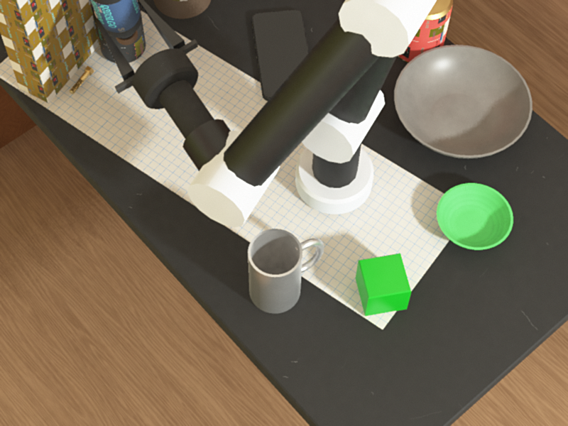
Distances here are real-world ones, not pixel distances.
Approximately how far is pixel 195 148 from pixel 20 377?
3.486 ft

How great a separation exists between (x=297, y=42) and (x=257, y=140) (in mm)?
391

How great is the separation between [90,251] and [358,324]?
1.088 m

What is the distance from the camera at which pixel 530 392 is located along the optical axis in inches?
85.40

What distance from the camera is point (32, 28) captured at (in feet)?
4.560

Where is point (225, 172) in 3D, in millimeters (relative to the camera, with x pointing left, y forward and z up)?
(69, 1257, 48)

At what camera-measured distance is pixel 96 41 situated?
1562mm

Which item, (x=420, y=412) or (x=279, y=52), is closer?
(x=420, y=412)

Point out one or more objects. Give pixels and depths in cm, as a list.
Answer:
- phone (278, 47): 156.7 cm
- cube (383, 284): 132.6 cm

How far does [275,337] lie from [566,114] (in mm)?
772

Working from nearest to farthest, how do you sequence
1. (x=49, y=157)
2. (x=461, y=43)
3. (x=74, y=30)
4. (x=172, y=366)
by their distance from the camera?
(x=74, y=30) < (x=461, y=43) < (x=172, y=366) < (x=49, y=157)

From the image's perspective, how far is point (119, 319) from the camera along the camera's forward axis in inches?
88.10

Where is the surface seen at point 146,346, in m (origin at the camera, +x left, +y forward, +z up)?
(0.284, 2.208, -0.276)

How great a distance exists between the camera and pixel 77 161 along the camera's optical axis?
1.476m

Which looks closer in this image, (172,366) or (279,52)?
(279,52)

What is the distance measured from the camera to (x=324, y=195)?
1.412m

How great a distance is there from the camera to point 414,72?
4.990ft

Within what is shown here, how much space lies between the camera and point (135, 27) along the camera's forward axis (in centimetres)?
139.8
